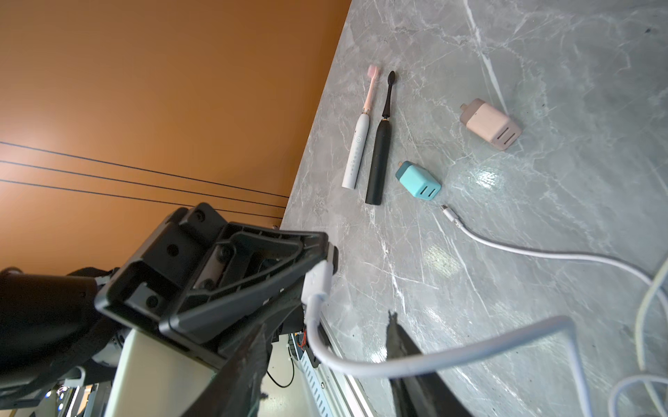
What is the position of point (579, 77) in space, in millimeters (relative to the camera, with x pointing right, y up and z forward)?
(233, 108, 215)

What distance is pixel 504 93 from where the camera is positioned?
26.5cm

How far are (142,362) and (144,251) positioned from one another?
0.051m

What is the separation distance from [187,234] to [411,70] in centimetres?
39.5

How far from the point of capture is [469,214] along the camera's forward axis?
0.277 m

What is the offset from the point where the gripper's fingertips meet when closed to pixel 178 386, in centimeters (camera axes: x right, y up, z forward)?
(-7.9, -3.9, 2.8)

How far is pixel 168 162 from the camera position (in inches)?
22.82

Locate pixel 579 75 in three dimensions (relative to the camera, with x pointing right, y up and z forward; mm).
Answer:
(234, 110, 215)

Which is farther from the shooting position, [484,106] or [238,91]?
[238,91]

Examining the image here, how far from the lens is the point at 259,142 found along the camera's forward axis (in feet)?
2.144

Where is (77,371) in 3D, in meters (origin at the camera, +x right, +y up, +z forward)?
(-0.194, -0.122, 0.181)

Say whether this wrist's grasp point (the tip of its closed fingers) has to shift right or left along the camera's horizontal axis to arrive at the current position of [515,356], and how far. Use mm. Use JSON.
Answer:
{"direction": "right", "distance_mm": 180}

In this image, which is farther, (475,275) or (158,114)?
(158,114)

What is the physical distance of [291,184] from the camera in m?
0.745

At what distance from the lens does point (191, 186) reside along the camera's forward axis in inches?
24.55

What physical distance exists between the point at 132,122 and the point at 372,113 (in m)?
0.527

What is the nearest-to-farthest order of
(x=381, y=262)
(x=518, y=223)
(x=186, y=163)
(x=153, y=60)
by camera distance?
(x=518, y=223) → (x=381, y=262) → (x=153, y=60) → (x=186, y=163)

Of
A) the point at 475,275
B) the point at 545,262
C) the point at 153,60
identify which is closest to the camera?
the point at 545,262

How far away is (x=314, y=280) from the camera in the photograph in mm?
110

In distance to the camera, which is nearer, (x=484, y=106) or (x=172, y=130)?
(x=484, y=106)

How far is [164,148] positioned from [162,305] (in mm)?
564

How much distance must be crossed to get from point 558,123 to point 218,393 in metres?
0.320

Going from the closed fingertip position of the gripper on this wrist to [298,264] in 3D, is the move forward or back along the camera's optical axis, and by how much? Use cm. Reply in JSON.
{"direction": "forward", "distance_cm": 2.0}

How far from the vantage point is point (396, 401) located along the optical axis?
85mm

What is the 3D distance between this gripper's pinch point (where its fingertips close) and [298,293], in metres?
0.029

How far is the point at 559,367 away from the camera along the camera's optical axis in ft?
0.654

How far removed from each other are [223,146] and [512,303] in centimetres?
64.3
